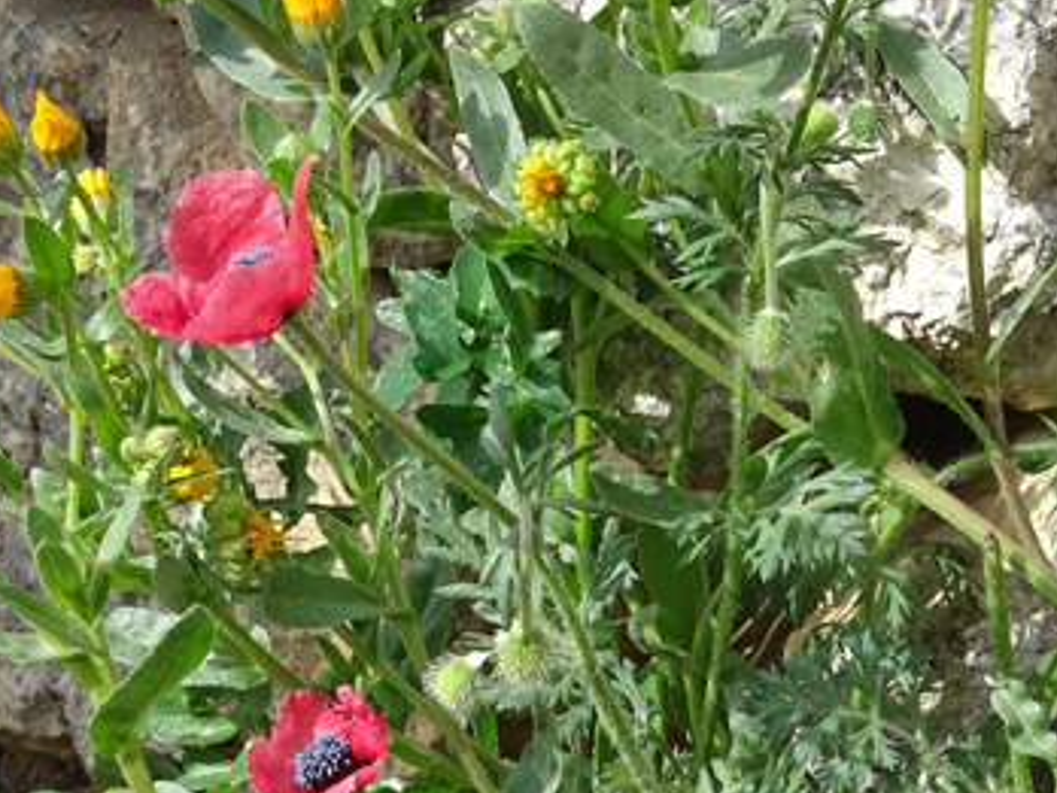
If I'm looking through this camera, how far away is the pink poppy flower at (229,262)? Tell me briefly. The camera is 32.2 in from the pink poppy flower at (229,262).
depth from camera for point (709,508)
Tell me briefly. Roughly 34.9 in from the viewpoint.
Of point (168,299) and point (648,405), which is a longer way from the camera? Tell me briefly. Point (648,405) is further away.
